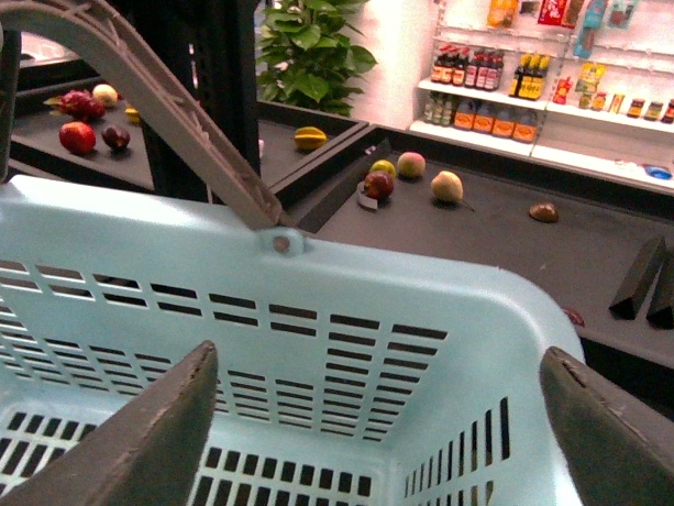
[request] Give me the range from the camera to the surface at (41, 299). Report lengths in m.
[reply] 0.247 metres.
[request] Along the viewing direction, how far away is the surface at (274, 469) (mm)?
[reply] 321 millimetres.
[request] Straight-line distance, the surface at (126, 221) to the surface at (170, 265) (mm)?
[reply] 28 millimetres.
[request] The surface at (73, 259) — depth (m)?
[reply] 0.217 metres.
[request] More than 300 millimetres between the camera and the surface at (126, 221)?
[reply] No.
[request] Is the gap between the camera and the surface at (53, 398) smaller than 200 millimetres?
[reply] No.
